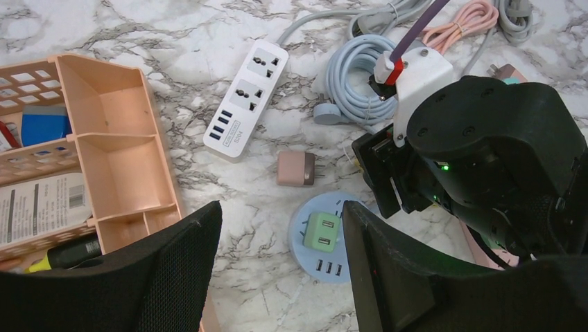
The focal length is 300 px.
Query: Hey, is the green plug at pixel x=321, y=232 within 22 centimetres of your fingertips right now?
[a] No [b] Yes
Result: [b]
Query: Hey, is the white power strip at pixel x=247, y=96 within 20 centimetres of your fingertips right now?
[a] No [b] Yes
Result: [a]
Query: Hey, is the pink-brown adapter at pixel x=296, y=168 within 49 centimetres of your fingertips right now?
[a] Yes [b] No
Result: [a]
